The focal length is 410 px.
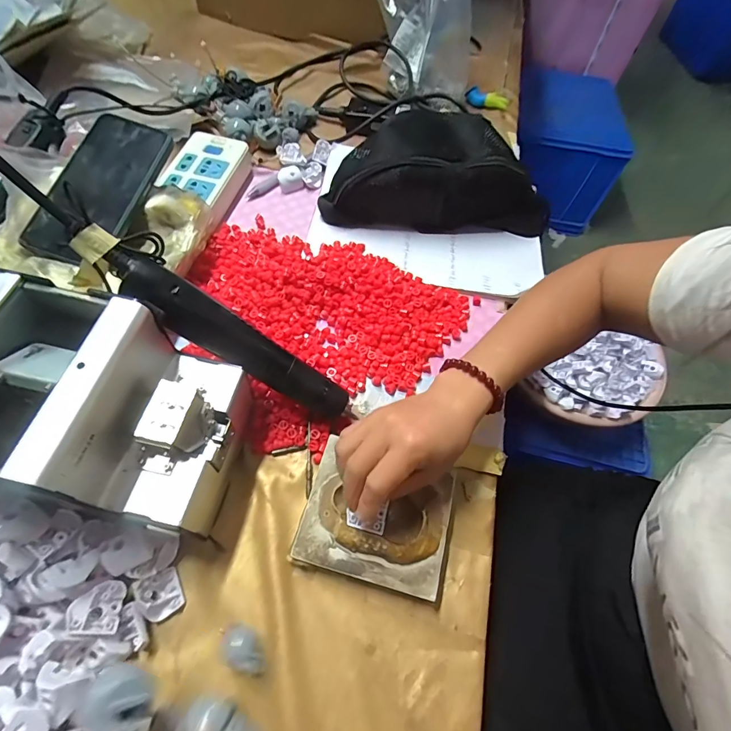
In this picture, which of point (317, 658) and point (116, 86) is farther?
point (116, 86)

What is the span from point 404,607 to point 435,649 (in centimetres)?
3.7

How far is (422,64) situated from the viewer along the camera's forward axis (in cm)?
71.0

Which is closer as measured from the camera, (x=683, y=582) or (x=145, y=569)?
(x=683, y=582)

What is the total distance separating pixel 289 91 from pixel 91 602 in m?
0.83

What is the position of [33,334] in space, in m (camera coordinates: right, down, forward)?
(-0.226, -0.021, 0.277)

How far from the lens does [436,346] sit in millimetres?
436

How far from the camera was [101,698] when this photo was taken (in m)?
0.21

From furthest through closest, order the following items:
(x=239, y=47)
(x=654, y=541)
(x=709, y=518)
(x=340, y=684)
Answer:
(x=239, y=47) > (x=340, y=684) > (x=654, y=541) > (x=709, y=518)

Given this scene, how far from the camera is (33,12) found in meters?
0.78

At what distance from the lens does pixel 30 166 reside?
400 millimetres

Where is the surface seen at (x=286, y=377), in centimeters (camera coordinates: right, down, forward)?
(-6.8, 1.0, 34.5)

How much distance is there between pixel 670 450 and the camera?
1.37m

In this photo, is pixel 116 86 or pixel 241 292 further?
pixel 116 86

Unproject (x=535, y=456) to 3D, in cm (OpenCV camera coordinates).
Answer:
(35.5, 19.0, 84.7)

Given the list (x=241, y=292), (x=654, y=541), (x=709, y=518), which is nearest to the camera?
(x=709, y=518)

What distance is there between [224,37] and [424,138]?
2.042 feet

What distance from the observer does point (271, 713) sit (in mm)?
279

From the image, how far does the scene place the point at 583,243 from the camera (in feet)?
6.37

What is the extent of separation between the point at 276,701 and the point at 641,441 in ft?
2.88

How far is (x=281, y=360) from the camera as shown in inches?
13.41

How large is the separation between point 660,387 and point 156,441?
0.91 m

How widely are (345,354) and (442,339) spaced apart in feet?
0.36
